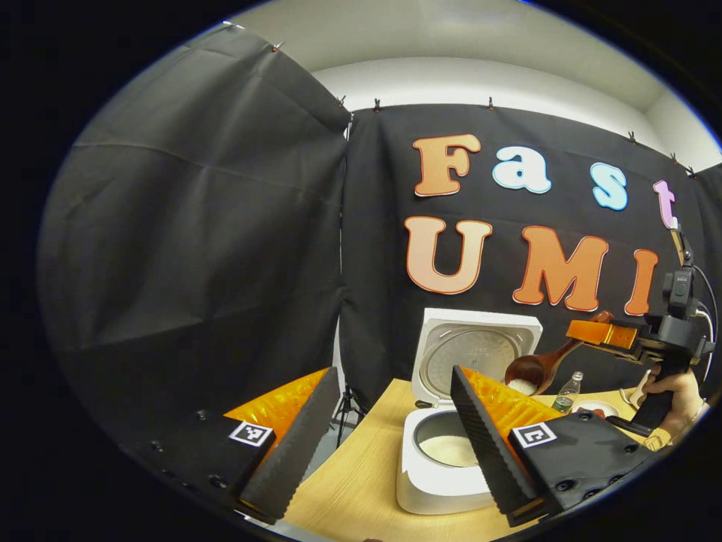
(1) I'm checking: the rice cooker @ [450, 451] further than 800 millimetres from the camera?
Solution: No
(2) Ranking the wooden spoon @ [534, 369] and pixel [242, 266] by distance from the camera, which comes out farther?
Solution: Pixel [242, 266]
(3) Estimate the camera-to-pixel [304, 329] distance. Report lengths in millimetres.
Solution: 820 millimetres
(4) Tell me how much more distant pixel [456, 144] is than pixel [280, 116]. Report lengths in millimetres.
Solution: 218 millimetres
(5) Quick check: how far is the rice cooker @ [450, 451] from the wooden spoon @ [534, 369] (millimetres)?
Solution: 288 millimetres
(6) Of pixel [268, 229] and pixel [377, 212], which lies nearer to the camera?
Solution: Pixel [268, 229]
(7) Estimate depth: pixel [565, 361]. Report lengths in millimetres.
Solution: 608 millimetres
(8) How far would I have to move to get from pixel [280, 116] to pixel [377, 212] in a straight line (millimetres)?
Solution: 590 millimetres
